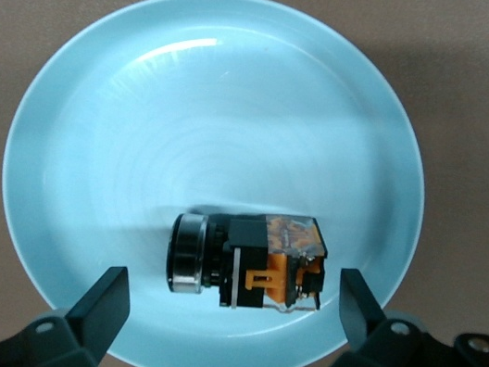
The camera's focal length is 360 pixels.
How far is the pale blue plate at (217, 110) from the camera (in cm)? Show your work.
Real size ≈ 18.1 cm
Edges: (3, 181), (423, 181)
Size in the image = 423 - 3 = 420 px
Distance = focal length * real size / size in the image = 360 * 18.1 / 420 = 15.5 cm
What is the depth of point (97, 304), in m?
0.122
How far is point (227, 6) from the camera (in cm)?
14.4
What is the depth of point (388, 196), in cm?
16.6
